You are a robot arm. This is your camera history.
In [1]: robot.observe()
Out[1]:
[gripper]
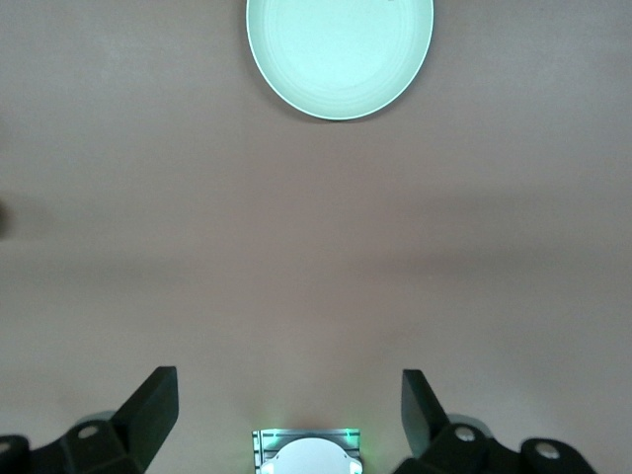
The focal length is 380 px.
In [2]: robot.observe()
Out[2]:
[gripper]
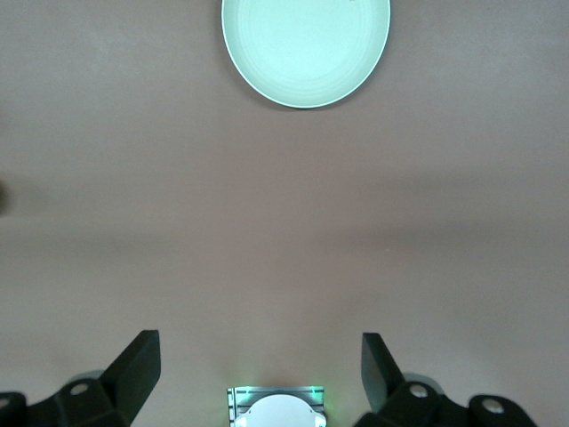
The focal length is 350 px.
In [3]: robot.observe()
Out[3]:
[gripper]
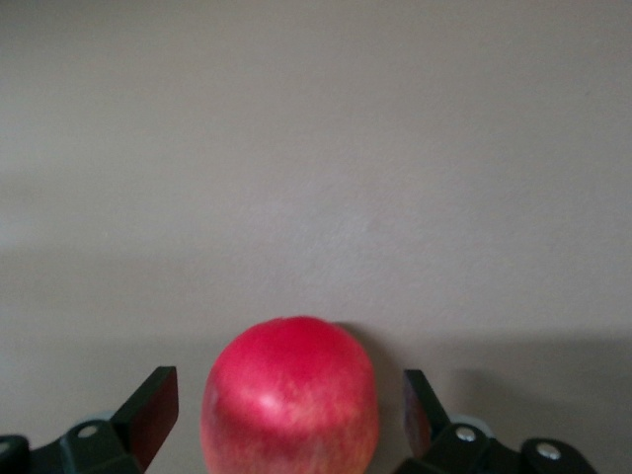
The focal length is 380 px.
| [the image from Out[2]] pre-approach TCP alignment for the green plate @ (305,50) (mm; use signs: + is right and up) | (40, 253) |
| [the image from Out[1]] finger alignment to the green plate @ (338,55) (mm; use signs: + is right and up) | (39, 254) |
